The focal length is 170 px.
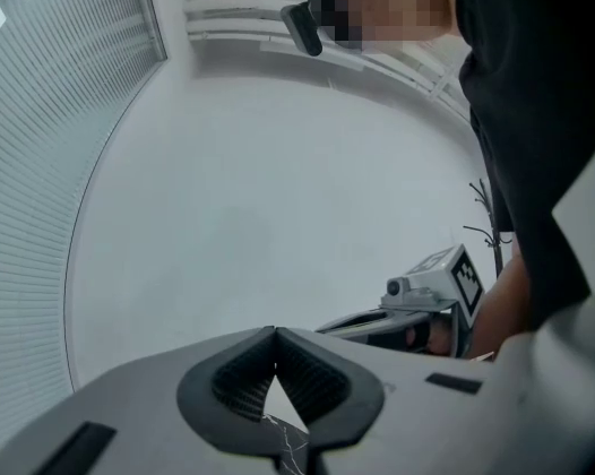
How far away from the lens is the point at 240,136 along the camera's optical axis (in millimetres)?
774

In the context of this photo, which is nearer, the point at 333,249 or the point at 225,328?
the point at 225,328

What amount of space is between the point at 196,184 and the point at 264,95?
759 mm

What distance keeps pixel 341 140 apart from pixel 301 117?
275 mm

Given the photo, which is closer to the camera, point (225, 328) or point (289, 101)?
point (225, 328)

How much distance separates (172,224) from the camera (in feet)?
1.967

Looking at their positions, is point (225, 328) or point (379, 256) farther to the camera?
point (379, 256)

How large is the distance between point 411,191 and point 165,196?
135.9 centimetres

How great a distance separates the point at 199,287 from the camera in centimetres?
58.0

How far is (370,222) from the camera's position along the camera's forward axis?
2.749 feet

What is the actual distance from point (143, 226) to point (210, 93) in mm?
923

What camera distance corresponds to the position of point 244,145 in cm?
76.5

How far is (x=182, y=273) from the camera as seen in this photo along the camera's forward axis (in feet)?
1.882

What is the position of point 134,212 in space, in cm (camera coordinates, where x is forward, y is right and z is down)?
(56.0, -72.3, -12.2)

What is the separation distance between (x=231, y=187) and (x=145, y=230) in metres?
0.426

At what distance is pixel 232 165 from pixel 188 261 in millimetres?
474

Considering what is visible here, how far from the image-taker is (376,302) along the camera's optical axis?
0.748m

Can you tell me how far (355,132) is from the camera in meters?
0.990

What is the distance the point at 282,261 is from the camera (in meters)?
0.681

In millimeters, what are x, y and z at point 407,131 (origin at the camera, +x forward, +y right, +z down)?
(1188, 928, -867)

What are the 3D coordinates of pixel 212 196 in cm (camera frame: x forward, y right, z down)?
(66.8, -36.4, -18.2)
